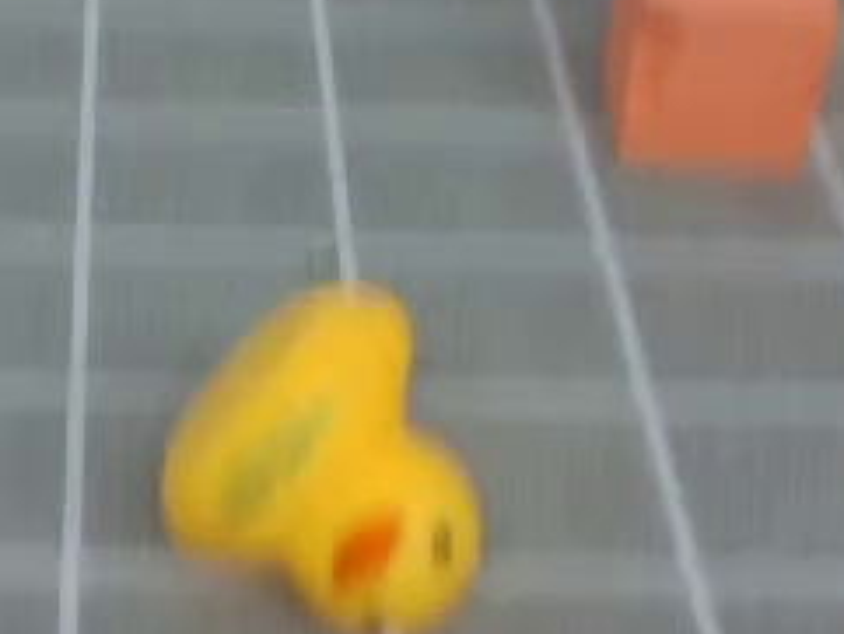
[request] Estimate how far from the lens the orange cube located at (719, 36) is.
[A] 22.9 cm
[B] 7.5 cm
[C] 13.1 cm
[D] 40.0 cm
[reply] D
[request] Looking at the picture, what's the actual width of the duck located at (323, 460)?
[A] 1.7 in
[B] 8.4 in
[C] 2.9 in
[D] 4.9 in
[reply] A
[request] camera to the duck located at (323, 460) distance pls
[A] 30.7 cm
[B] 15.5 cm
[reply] A
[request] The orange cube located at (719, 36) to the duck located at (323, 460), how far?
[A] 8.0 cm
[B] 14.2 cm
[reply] B
